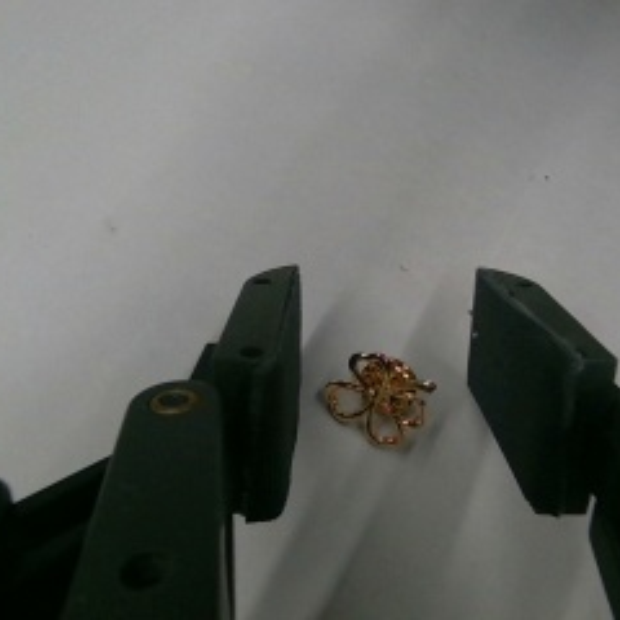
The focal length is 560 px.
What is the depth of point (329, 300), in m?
0.117
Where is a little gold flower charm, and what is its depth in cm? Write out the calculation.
Position in the image: (378, 396)
Endpoints: (354, 380), (423, 425)
Apparent span = sqrt((423 - 354)^2 + (425 - 380)^2) = 82 px
Actual span ≈ 1.6 cm
Distance from the camera = focal length * actual span / apparent span = 560 * 1.6 / 82 = 10.9 cm
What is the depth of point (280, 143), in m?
0.137
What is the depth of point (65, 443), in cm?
9.9
